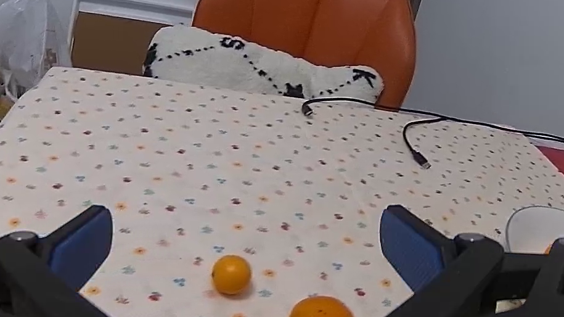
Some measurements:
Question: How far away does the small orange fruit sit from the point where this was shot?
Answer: About 264mm

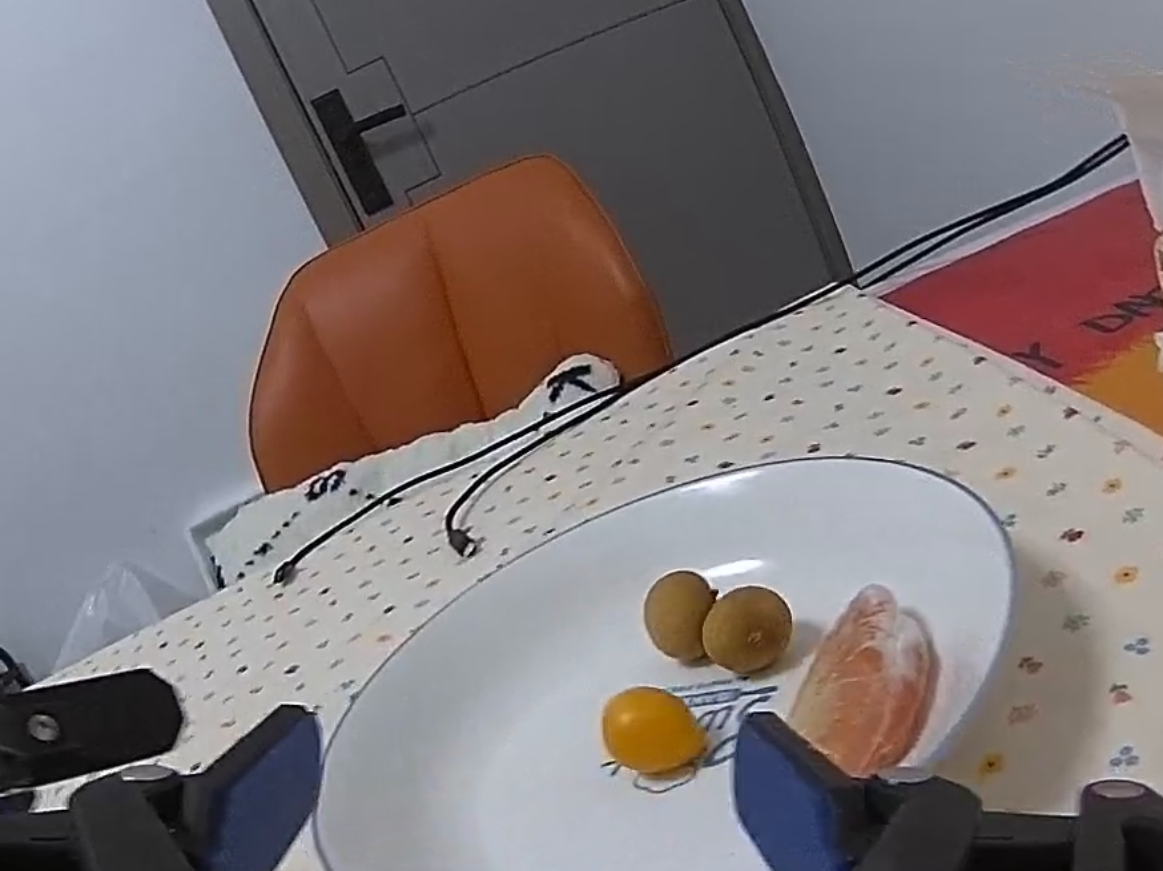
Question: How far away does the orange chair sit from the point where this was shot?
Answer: About 1023mm

